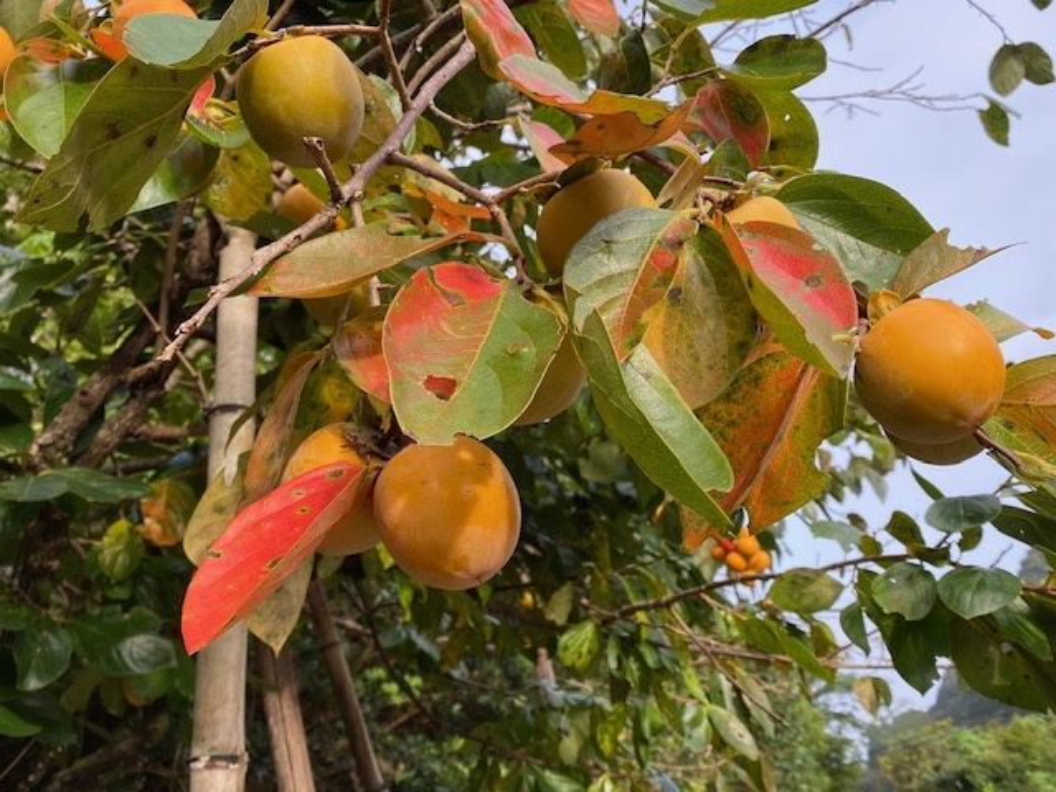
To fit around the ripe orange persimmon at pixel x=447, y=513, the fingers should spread 0.063 metres.
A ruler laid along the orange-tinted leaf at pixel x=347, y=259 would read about 0.106 metres.
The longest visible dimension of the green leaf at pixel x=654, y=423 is 0.094 metres.
